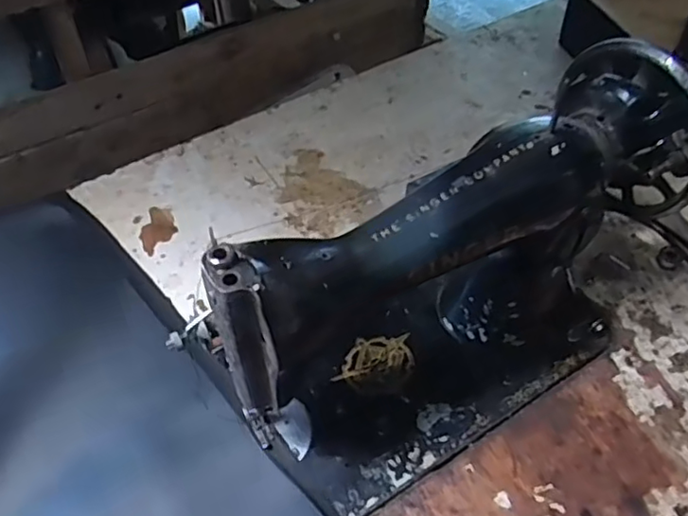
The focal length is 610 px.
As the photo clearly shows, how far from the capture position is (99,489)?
0.427 m

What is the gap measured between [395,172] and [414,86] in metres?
0.141

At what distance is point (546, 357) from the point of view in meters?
0.501

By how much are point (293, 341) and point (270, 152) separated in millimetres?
363

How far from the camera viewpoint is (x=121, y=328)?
0.502 meters

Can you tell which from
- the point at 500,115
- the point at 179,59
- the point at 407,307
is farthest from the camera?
the point at 179,59

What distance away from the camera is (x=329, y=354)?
19.44 inches

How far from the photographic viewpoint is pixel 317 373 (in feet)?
1.603

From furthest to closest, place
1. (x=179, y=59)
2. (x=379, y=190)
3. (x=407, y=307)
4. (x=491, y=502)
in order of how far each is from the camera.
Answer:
1. (x=179, y=59)
2. (x=379, y=190)
3. (x=407, y=307)
4. (x=491, y=502)

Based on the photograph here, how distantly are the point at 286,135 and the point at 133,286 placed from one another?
23.7cm

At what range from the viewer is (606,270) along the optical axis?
550mm

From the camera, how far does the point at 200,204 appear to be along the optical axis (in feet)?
1.976

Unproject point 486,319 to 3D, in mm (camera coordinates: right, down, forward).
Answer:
(114, 49, 488)

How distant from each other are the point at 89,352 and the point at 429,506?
0.284 metres

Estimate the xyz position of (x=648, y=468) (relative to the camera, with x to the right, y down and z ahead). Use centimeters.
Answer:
(22.0, 15.2, 44.0)

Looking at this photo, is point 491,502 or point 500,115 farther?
point 500,115

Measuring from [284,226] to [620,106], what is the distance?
0.308 meters

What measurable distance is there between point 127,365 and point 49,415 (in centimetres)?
6.2

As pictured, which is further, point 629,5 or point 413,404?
point 629,5

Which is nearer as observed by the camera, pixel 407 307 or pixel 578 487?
pixel 578 487

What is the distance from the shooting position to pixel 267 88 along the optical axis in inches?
32.92

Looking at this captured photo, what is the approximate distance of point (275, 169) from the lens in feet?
2.090

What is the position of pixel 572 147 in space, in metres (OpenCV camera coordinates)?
(0.147, -0.071, 0.392)
